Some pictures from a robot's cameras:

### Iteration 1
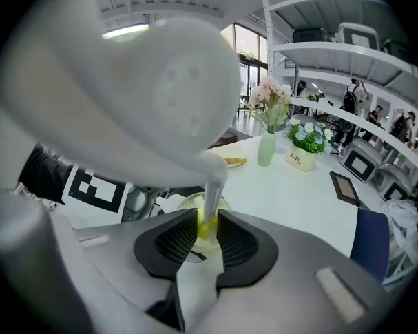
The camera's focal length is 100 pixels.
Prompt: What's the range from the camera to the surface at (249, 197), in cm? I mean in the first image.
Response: 26.4 cm


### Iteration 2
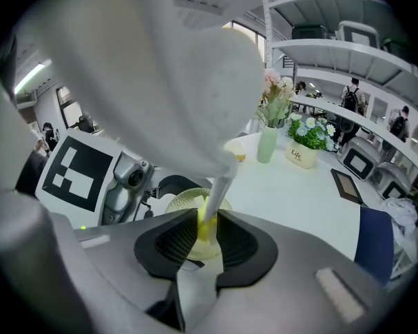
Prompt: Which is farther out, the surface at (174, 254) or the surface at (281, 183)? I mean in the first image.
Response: the surface at (281, 183)

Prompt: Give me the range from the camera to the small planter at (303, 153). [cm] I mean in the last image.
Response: 29.3 cm

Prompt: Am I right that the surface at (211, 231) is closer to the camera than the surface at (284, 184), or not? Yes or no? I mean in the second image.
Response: yes

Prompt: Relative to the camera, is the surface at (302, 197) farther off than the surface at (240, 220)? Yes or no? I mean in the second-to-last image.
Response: yes

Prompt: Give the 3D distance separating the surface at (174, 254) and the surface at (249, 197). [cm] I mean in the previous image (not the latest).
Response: 23.7 cm

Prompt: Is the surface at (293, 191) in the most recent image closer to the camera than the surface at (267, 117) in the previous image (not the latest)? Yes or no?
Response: yes

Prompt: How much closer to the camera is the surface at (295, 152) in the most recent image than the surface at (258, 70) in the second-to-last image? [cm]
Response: 321.6 cm

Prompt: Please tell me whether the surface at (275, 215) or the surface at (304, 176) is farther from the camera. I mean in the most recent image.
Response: the surface at (304, 176)

